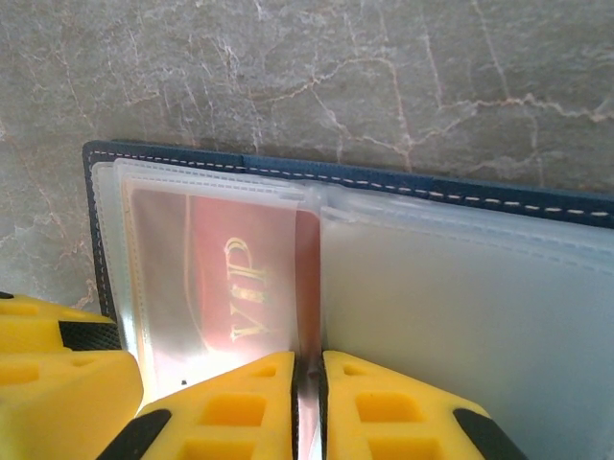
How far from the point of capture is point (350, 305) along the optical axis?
8.4 centimetres

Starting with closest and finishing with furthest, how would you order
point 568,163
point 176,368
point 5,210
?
point 568,163 < point 176,368 < point 5,210

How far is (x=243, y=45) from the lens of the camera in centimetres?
8.4

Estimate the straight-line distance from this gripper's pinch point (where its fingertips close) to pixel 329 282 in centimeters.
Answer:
2.5

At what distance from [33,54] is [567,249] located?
0.508 ft

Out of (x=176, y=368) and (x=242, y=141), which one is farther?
(x=176, y=368)

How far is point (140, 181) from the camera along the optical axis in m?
0.104

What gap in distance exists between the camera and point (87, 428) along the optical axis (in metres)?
0.082

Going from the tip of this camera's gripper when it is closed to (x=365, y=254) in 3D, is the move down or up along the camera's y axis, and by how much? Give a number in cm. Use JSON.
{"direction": "up", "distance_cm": 2.9}

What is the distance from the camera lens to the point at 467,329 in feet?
0.245

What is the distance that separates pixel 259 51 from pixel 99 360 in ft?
0.270

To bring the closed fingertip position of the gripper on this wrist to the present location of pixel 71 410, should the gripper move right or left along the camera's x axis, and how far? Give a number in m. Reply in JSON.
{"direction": "left", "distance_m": 0.050}

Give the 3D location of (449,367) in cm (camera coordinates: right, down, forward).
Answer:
(2.9, 3.0, 7.8)

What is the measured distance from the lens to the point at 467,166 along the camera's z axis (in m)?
0.070

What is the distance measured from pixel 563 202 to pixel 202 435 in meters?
0.070

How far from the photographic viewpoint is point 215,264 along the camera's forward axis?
0.322ft

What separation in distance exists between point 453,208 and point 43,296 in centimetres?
16.4

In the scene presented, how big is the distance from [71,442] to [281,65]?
0.299 ft

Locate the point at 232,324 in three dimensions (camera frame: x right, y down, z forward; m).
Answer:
(-0.021, 0.026, 0.101)

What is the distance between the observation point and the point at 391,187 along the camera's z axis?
0.076 metres

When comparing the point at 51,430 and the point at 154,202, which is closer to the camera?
the point at 51,430

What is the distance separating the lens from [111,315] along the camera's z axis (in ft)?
0.420

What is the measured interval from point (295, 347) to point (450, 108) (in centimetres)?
6.4

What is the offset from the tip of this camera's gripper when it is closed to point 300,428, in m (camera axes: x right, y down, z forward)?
(-0.003, 0.018, 0.004)

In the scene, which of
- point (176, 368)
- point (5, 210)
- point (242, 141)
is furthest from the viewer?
point (5, 210)

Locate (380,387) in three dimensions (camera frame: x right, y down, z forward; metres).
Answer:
(0.013, 0.031, 0.071)

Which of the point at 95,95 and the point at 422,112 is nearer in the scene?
the point at 422,112
